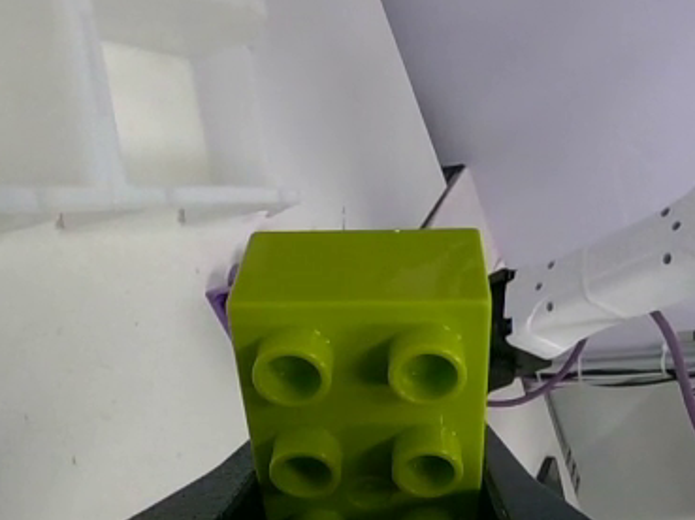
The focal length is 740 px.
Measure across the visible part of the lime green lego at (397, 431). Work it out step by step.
Physical span ≈ 3.1 cm
Opposite edges: (251, 434), (482, 430)
Apparent span = sqrt((482 - 251)^2 + (434 - 430)^2) = 231 px
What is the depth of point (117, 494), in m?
0.404
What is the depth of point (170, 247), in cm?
45.6
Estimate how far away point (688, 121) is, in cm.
75.0
